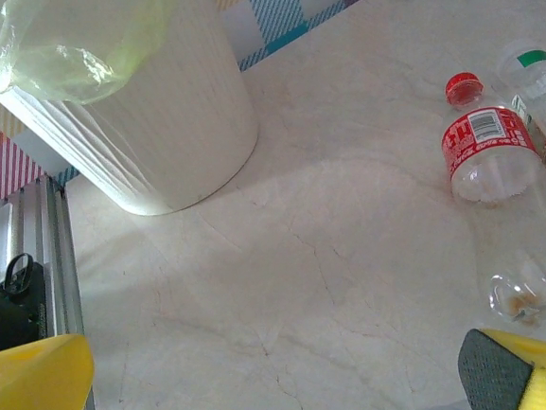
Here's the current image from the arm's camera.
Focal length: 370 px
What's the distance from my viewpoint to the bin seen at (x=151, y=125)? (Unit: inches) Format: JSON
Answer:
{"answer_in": 13.5}
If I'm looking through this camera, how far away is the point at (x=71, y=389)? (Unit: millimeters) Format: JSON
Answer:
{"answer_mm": 84}
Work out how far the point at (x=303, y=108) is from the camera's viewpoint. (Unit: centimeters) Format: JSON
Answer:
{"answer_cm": 48.5}
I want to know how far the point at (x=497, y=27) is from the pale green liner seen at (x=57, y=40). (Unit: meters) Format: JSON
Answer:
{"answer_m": 0.481}
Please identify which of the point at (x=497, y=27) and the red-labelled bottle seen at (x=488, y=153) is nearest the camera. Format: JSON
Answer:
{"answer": "red-labelled bottle seen at (x=488, y=153)"}
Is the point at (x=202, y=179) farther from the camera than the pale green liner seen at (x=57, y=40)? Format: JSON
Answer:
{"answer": true}
